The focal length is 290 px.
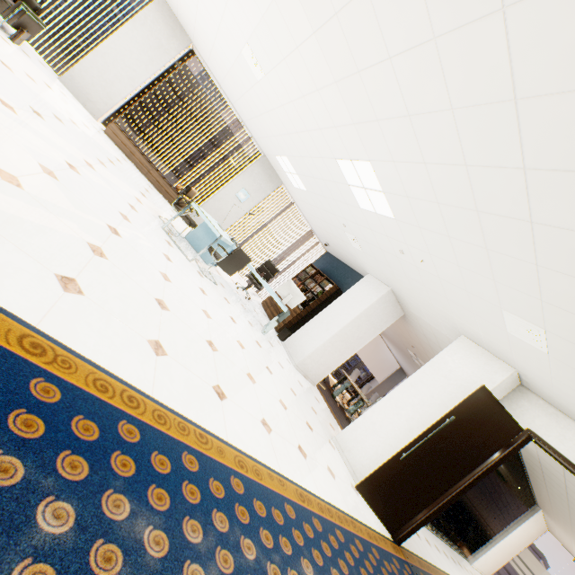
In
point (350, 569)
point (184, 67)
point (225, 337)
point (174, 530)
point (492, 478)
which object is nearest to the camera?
point (174, 530)

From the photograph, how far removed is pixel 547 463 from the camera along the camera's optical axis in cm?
599

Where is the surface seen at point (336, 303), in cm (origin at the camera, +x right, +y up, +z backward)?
(130, -42, -766)

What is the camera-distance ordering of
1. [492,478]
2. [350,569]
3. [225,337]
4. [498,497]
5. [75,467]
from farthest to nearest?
[498,497] → [492,478] → [225,337] → [350,569] → [75,467]

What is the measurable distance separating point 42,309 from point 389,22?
3.10 m

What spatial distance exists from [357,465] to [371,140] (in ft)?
15.8

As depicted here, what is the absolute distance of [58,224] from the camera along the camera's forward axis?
231 cm

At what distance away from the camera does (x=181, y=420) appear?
1910 millimetres

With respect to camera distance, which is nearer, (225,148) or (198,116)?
(198,116)

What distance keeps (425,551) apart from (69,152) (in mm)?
8749

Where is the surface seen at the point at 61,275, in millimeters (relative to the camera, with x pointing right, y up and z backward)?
(-1494, 80, -1900)

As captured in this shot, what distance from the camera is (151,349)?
7.22 feet

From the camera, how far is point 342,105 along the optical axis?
3.48 m

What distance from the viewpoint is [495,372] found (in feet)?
14.7

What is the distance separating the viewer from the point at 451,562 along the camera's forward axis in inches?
270

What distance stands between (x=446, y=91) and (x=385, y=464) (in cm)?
462

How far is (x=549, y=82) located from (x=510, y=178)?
737 mm

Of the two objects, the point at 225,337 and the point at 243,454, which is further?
the point at 225,337

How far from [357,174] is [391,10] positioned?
2301 mm

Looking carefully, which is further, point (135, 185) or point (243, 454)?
point (135, 185)

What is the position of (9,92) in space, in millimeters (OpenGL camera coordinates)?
(-3262, 2293, -3373)

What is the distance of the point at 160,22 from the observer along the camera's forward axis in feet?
21.7

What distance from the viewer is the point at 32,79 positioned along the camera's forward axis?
4629mm
